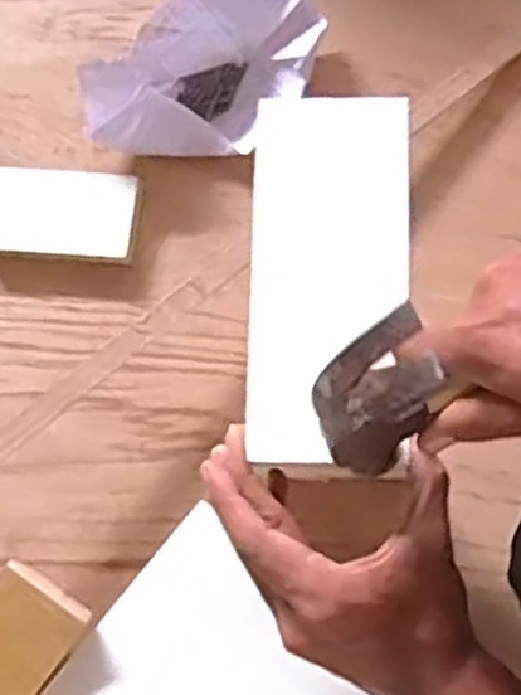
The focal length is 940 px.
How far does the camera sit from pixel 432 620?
0.463 meters

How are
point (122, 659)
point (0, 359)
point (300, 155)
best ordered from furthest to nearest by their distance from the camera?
point (0, 359)
point (122, 659)
point (300, 155)

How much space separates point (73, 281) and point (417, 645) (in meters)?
0.373

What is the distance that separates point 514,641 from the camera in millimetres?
595

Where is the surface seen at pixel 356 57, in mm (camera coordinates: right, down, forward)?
(75, -226, 713)

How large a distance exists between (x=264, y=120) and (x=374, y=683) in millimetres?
302

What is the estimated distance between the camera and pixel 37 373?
0.691 meters

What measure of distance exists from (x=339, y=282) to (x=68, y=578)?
28.7cm

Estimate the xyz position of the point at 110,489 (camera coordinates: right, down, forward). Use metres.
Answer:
(-0.100, 0.094, 0.666)

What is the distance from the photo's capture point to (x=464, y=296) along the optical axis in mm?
668

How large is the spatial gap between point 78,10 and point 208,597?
1.499ft

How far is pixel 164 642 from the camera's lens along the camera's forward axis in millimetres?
632

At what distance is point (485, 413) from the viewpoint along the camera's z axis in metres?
0.402

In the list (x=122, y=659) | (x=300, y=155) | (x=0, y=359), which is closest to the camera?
(x=300, y=155)

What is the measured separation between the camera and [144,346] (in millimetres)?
685

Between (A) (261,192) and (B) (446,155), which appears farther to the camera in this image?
(B) (446,155)

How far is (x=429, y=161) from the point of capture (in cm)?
68.4

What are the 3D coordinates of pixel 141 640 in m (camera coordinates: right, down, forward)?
(-0.074, 0.185, 0.634)

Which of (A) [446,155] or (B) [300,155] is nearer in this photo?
(B) [300,155]

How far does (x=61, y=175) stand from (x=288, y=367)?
283 millimetres

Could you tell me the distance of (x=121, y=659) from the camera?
0.631 meters

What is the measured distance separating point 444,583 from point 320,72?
416 millimetres
